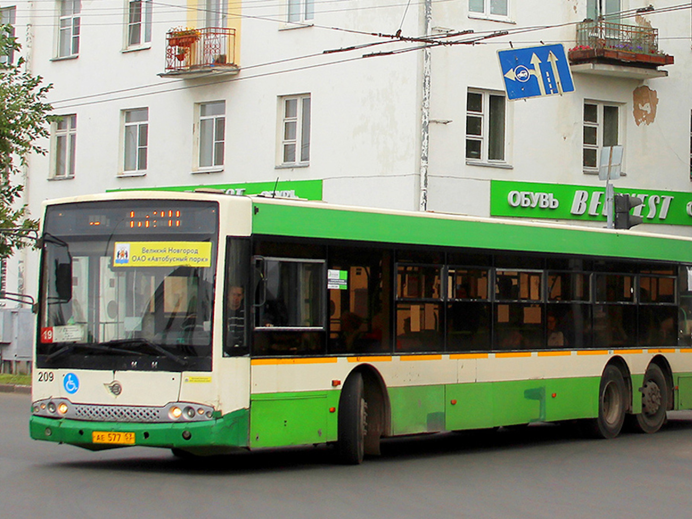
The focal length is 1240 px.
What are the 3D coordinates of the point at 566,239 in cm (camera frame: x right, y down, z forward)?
(279, -26, 1564)

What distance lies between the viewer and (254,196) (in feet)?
39.4

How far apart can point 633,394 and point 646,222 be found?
14263 mm

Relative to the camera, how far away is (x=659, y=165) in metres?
30.5

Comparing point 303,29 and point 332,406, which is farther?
point 303,29

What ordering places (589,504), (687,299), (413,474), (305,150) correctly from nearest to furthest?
(589,504) < (413,474) < (687,299) < (305,150)

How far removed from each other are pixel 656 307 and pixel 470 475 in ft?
20.1

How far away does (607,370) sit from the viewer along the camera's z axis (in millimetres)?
16355

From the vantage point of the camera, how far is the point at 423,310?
44.4 feet

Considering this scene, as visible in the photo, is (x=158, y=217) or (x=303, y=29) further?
(x=303, y=29)

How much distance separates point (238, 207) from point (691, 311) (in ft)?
28.8

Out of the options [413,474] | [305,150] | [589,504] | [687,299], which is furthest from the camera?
[305,150]

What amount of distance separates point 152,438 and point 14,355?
20762mm

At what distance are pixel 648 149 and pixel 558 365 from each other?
53.2ft

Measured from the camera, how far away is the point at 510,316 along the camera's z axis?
580 inches

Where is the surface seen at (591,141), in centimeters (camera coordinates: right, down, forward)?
(593, -286, 2983)

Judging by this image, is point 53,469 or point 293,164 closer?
point 53,469

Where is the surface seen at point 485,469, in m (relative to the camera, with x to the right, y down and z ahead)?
(1.42, 2.14, 12.61)

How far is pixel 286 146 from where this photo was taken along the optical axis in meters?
30.5

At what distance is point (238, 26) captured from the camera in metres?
31.5

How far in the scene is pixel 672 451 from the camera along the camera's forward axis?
1490 cm

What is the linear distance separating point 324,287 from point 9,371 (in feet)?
68.2

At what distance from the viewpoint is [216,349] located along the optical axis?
1128 cm
